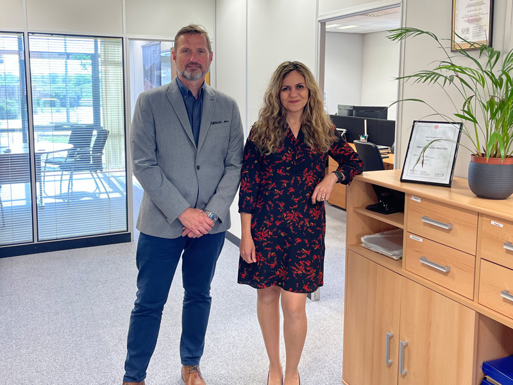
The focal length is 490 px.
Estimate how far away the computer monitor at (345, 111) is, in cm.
711.3
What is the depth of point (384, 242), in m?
2.168
